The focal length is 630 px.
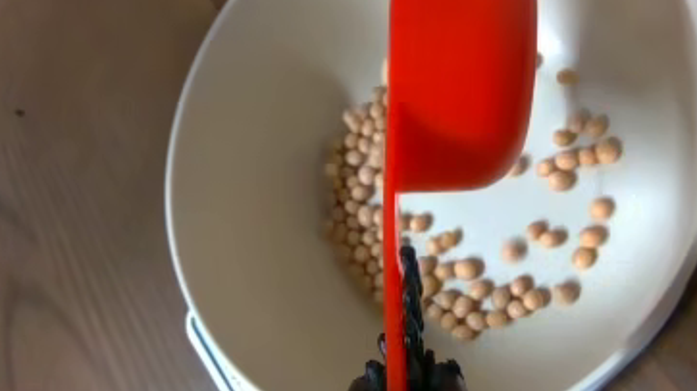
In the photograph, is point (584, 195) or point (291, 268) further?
point (291, 268)

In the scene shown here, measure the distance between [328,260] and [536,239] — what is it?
79mm

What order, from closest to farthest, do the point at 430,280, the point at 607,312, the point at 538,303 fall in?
the point at 607,312
the point at 538,303
the point at 430,280

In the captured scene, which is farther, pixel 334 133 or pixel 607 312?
pixel 334 133

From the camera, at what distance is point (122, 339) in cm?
35.3

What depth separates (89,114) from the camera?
0.42 m

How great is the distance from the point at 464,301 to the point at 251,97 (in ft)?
0.35

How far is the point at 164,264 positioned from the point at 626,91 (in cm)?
25.5

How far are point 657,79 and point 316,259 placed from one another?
13.4cm

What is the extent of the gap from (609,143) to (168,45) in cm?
28.5

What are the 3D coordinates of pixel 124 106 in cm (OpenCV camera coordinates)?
(-13.9, -5.5, 40.0)

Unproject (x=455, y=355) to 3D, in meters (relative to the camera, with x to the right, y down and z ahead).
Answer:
(0.036, 0.054, 0.208)

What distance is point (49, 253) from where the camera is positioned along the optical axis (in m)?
0.40

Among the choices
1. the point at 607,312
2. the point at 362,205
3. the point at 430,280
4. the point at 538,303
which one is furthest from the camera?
the point at 362,205

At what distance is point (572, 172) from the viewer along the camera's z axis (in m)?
0.20

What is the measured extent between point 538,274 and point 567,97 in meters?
0.06

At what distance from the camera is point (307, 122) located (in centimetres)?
24.8

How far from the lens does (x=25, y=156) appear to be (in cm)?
44.1

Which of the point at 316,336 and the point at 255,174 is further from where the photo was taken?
the point at 255,174

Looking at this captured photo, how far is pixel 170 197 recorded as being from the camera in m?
0.21

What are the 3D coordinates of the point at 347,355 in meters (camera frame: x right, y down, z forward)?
(0.000, 0.054, 0.210)

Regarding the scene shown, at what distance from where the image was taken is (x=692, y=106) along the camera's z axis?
0.15 metres

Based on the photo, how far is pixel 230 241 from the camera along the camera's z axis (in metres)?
0.22
